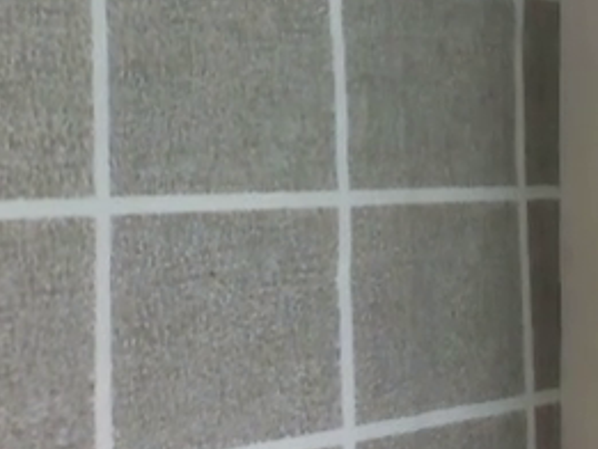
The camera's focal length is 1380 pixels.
Which is closer to where the photo was taken from, pixel column 420, row 344 or pixel column 129, row 440?
=> Pixel column 129, row 440.
At what distance from the camera does pixel column 299, row 51 appear in cm?
=> 24.1 centimeters.
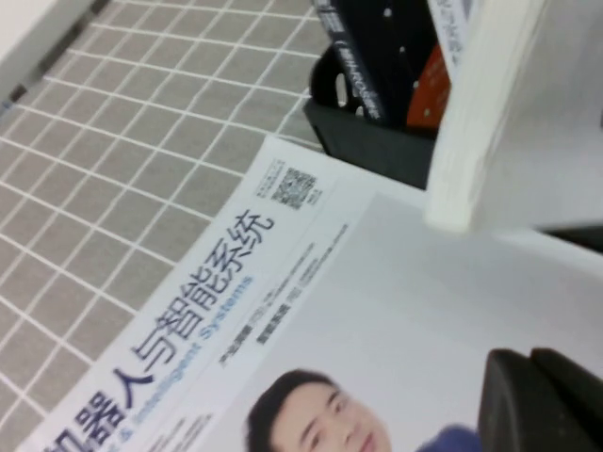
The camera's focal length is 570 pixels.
Which is closer to where the photo was taken from, pixel column 26, row 363 or pixel column 67, row 223?
=> Pixel column 26, row 363.
At what distance from the camera does pixel column 317, row 153 appear in cm?
=> 32.6 centimeters.
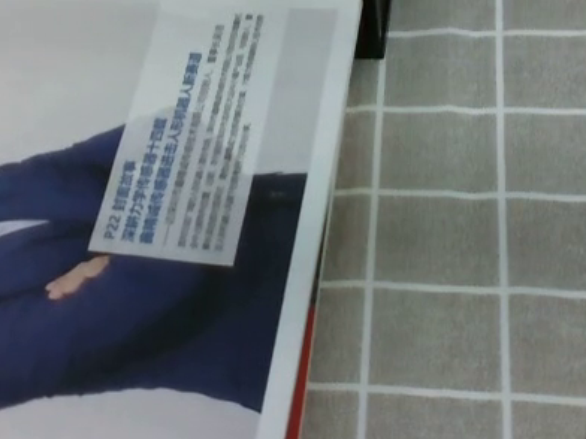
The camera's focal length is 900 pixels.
At what distance from the camera does pixel column 552, row 271 appear in cm?
=> 33.8 centimeters.
